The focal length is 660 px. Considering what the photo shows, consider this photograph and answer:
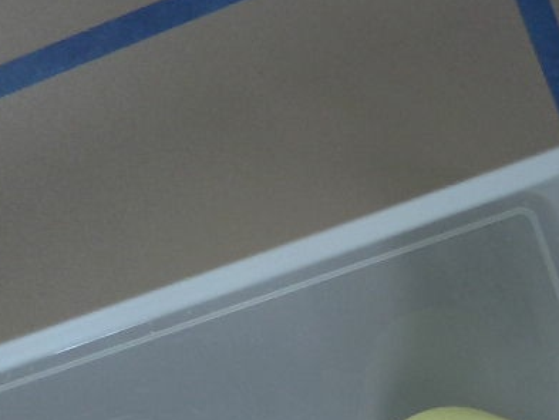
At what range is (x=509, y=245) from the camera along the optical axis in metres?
0.21

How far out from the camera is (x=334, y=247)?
0.704ft

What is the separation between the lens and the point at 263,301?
21.7 centimetres

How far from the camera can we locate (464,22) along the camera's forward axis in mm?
211

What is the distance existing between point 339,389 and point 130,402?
0.07m

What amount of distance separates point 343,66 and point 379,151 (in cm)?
3.0

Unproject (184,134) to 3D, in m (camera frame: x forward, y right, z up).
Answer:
(0.220, -0.031, 0.025)

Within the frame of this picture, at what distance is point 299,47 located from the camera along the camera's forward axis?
21.6 centimetres

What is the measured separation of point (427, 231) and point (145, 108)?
0.10 m

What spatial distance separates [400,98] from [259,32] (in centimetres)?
5.1

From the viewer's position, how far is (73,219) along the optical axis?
0.735 ft

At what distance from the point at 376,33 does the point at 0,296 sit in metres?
0.15

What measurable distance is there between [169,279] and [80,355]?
0.04 metres

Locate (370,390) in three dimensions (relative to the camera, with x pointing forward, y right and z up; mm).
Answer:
(214, 30, -59)

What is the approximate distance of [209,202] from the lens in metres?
0.22

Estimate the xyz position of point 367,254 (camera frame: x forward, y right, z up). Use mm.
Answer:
(213, 29, -14)

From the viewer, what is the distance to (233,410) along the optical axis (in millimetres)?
219

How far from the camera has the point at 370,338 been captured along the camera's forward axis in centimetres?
21.4
